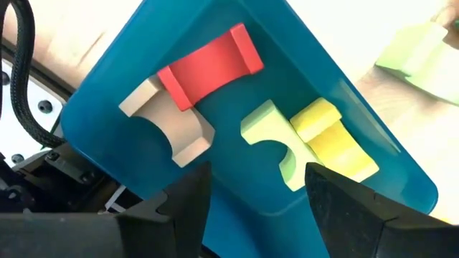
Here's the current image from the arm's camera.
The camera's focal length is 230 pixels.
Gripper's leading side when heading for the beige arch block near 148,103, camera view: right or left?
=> left
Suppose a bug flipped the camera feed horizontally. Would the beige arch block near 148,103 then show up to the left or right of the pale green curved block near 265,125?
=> right
